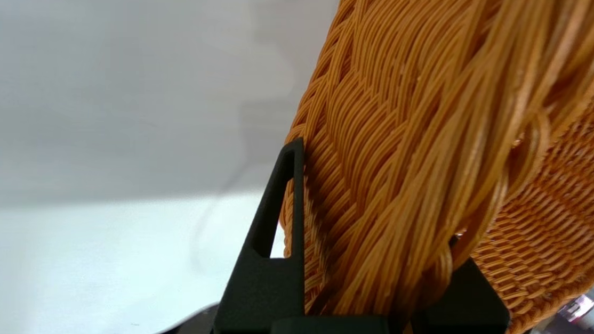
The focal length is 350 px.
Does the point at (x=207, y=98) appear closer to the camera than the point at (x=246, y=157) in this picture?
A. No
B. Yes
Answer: B. Yes
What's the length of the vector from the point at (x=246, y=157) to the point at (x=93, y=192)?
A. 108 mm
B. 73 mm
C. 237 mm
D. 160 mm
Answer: A. 108 mm
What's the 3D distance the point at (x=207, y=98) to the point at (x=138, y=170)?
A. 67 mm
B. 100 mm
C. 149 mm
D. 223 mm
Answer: A. 67 mm
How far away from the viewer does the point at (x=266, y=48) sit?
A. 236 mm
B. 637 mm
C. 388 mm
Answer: A. 236 mm
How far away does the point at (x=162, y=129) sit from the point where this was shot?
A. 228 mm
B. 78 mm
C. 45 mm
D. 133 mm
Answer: A. 228 mm
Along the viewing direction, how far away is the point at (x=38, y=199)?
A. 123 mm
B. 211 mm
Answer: B. 211 mm
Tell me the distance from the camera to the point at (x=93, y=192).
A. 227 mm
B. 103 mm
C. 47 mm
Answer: A. 227 mm
